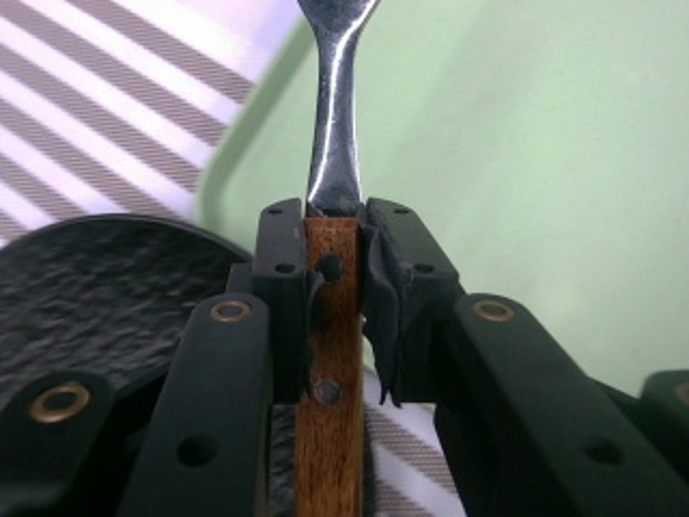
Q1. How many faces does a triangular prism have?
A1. Five faces

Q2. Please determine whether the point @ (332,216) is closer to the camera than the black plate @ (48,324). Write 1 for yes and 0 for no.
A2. 1

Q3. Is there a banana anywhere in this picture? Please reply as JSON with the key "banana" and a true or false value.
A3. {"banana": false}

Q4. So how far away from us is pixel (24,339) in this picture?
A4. That's 18.9 cm.

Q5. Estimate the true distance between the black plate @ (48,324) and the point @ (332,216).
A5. Approximately 16.0 cm.

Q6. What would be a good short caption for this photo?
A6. Robot gripper holding a wooden-handled utensil

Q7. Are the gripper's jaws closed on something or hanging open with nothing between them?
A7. The jaws are closed around a wooden handle.

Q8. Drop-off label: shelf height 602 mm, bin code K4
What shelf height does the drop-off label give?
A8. 602 mm

